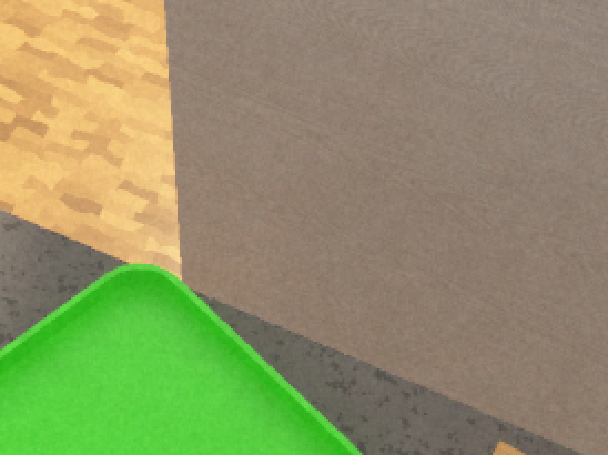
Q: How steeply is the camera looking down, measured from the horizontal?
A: 55°
